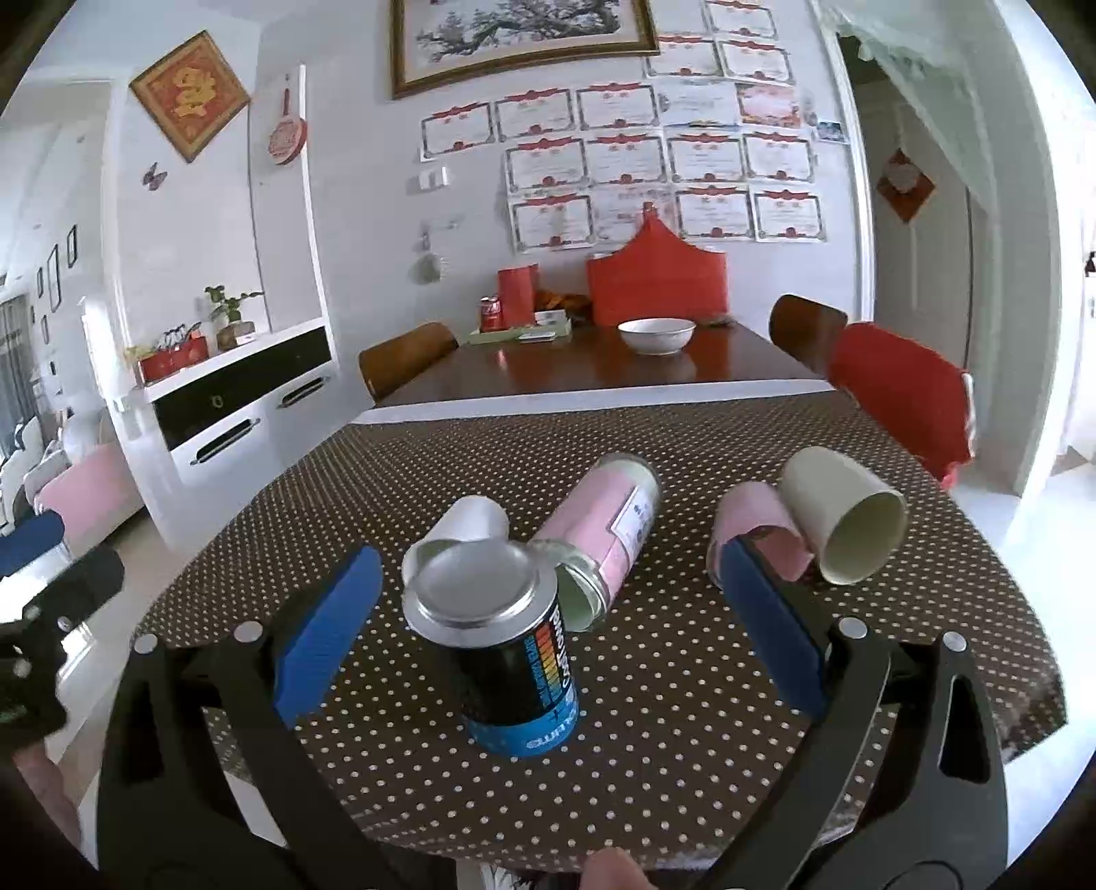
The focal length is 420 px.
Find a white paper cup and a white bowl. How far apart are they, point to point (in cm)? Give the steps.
White paper cup: at (820, 474), depth ≈ 26.3 cm
White bowl: at (649, 335), depth ≈ 83.0 cm
Gap in the image plane ≈ 21.8 cm
Depth gap = 83.0 − 26.3 = 56.7 cm
Total distance = √(gap in the image plane² + depth gap²) = √(21.8² + 56.7²) = 60.7 cm
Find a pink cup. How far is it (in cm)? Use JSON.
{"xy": [751, 505], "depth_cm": 26.5}
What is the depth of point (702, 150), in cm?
111.6
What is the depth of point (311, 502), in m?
0.439
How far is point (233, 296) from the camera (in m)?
1.347
